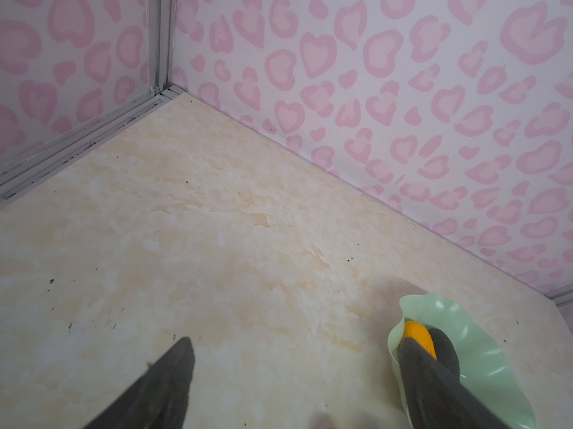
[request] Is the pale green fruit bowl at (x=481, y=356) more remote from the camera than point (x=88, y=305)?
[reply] yes
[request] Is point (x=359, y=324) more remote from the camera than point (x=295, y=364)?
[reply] yes
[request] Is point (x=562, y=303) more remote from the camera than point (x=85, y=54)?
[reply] yes
